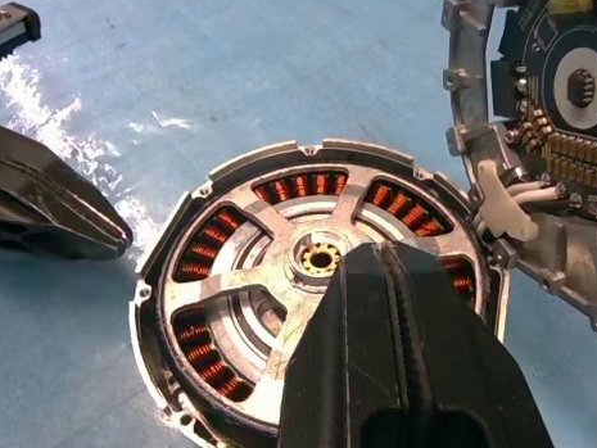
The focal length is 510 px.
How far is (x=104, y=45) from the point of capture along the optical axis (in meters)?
0.25

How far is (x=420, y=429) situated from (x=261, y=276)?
74 mm

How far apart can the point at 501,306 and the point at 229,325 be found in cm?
6.8

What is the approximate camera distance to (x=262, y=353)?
125 mm

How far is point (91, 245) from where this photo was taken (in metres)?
0.15

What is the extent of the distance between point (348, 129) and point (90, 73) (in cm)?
12.6

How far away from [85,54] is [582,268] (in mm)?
235

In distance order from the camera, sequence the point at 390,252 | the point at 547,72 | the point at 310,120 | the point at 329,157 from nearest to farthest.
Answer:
the point at 390,252
the point at 547,72
the point at 329,157
the point at 310,120

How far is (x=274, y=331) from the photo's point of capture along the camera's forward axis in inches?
5.03

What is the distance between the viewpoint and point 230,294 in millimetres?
135

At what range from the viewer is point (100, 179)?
20.0cm

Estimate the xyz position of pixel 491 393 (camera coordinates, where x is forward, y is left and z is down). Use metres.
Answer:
(0.062, -0.024, 0.021)

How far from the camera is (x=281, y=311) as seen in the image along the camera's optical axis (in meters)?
0.13

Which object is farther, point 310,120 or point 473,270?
point 310,120

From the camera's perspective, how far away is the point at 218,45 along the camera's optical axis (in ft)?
0.81

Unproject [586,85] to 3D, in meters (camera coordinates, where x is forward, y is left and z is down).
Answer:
(0.104, -0.062, -0.030)

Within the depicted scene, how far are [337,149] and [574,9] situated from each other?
7.0 centimetres

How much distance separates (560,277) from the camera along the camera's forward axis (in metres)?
0.12

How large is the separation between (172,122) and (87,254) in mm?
80

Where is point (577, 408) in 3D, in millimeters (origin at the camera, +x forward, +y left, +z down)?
(144, -80, 53)

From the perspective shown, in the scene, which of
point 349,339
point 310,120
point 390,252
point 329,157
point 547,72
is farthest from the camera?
point 310,120

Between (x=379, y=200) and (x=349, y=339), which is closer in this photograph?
(x=349, y=339)
